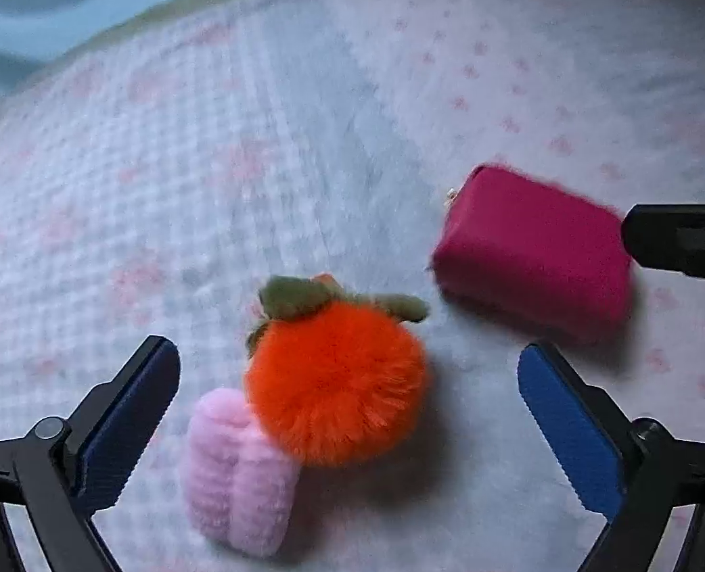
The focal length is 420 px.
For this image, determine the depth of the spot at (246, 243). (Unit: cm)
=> ~24.5 cm
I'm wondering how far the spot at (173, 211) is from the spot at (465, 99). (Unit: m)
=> ~0.221 m
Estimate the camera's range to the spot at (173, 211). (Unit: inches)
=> ~10.4 in
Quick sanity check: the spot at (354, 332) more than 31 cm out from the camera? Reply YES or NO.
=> NO
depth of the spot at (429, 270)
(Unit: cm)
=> ~22.5 cm
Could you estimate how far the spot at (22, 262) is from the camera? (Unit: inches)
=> ~10.5 in
